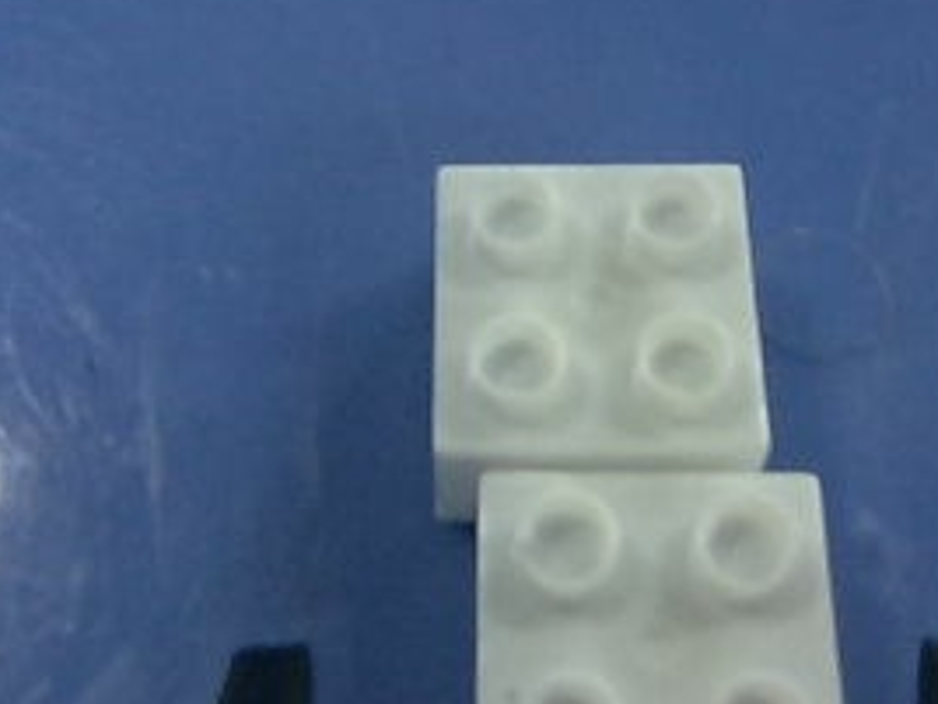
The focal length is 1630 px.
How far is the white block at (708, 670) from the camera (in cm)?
14.4
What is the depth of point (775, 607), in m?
0.146
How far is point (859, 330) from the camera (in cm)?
18.1
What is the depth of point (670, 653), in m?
0.144
